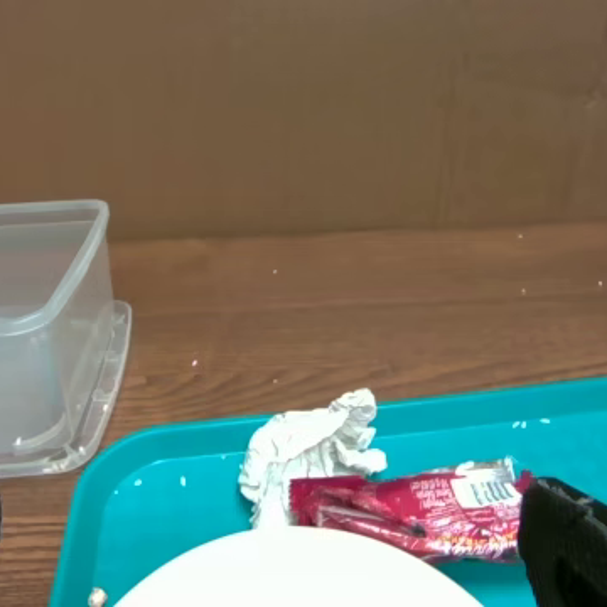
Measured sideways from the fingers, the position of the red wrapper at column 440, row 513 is 91 millimeters right.
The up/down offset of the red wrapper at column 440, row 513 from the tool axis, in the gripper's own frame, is 142 millimeters down.
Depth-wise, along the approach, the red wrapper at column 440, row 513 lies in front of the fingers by 129 millimeters.
